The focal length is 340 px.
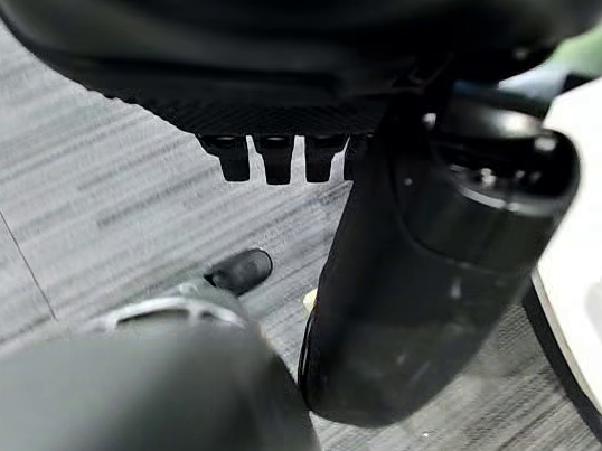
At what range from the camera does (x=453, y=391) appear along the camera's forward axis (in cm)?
61.6

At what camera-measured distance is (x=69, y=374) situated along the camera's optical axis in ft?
0.232

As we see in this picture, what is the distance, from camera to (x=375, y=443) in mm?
586

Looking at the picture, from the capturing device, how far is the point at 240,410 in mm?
88

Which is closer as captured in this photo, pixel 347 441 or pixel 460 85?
pixel 460 85

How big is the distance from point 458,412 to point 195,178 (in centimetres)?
63.5

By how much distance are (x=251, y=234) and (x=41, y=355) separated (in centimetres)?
53.7

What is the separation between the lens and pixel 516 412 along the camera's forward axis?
622 mm

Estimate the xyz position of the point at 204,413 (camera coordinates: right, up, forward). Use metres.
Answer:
(-0.025, -0.049, 0.089)

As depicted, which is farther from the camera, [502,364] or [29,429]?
[502,364]

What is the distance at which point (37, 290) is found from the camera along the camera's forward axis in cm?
55.9

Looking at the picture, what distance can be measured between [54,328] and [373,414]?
25.44 inches

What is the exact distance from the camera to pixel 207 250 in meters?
0.597

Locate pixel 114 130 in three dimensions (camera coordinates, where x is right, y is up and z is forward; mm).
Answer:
(-334, 171, 614)

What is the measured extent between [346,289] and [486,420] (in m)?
0.724

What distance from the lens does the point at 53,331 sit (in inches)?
21.71

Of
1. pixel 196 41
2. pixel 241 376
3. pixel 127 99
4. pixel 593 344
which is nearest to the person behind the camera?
pixel 196 41

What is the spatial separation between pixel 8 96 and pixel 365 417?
0.798 metres

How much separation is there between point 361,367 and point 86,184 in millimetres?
659

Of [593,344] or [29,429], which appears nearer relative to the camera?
[29,429]

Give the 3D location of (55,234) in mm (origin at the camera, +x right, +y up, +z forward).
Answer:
(-413, -15, 575)

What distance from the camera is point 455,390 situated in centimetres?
61.7

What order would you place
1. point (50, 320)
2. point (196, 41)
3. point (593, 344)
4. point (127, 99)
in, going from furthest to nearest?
point (50, 320) > point (593, 344) > point (127, 99) > point (196, 41)
